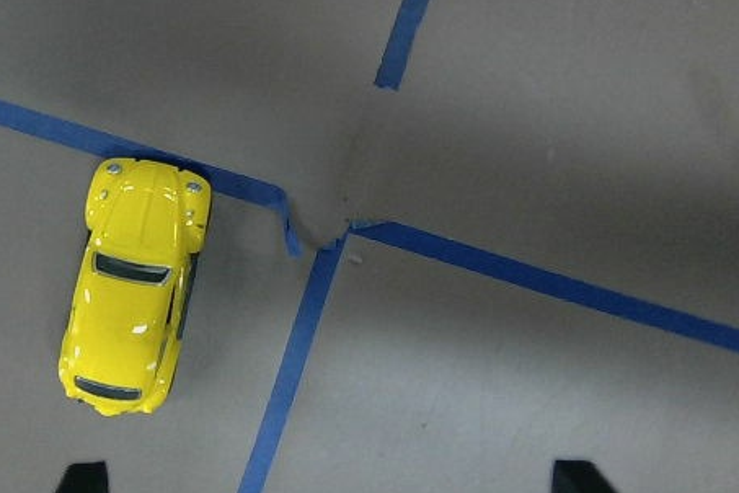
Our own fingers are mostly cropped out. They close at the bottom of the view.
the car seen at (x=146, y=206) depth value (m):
0.29
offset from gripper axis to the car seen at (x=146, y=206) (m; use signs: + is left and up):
(+0.06, +0.04)
